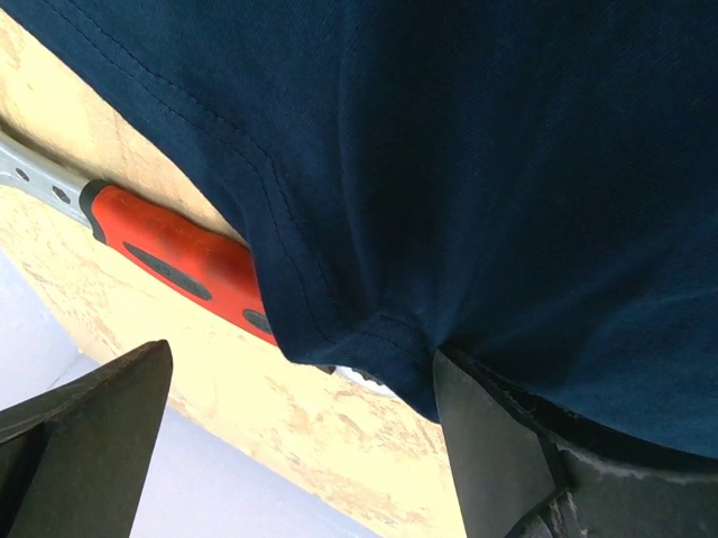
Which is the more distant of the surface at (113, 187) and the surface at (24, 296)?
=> The surface at (24, 296) lies farther out.
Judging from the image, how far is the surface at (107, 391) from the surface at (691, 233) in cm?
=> ~11.5 cm
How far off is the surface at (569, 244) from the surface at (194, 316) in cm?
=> roughly 18.6 cm
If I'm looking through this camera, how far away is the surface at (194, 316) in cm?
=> It's roughly 23.4 cm from the lens.
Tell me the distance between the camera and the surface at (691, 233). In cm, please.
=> Roughly 8.4 cm from the viewpoint.
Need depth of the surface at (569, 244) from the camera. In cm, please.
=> About 9.6 cm.
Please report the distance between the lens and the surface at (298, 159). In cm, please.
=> Its depth is about 11.2 cm.
